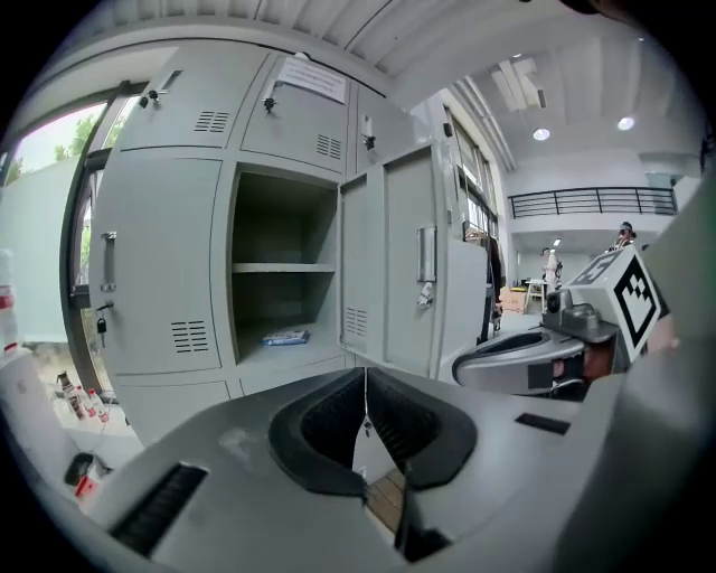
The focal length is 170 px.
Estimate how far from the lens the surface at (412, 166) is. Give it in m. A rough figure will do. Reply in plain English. The surface at (412, 166) has a depth from the camera of 0.27 m.
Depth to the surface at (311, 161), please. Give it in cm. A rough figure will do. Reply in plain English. The camera is separated from the surface at (311, 161) by 34 cm.
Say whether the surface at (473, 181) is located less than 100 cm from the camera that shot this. Nope
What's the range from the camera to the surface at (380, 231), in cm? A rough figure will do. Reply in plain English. The surface at (380, 231) appears at a camera distance of 31 cm.
